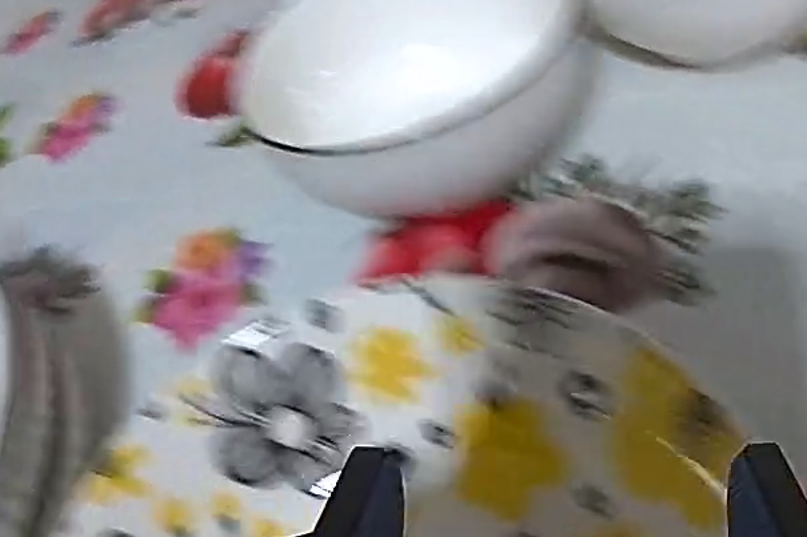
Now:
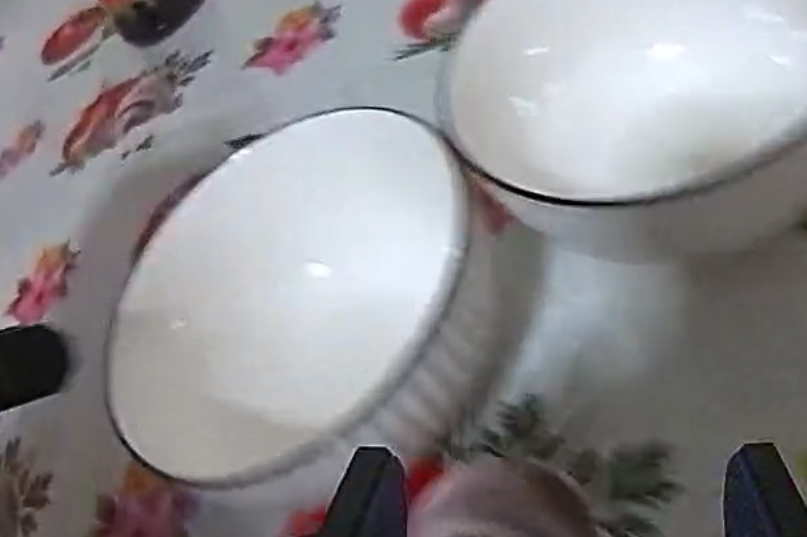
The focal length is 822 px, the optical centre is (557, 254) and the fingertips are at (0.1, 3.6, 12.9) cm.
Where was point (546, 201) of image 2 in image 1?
out of view
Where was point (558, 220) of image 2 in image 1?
[626, 20]
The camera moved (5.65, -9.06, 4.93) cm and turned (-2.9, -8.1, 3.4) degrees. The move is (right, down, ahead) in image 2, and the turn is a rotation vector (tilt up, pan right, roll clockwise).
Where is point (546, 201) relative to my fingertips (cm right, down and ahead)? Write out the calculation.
Same point in image 1: out of view, so can't triangulate
Depth ≈ 18.6 cm
Right of the camera = (x − centre x) × depth ÷ focal length = (546 − 557) × 18.6 ÷ 822 = -0.2 cm
Down from the camera = (y − centre y) × depth ÷ focal length = (201 − 254) × 18.6 ÷ 822 = -1.2 cm
From the fingertips = (right, down, depth) − fingertips = (-0.2, -1.2, 18.6) − (0.1, 3.6, 12.9) = (-0.3, -4.8, 5.7) cm
Between the fingers? no
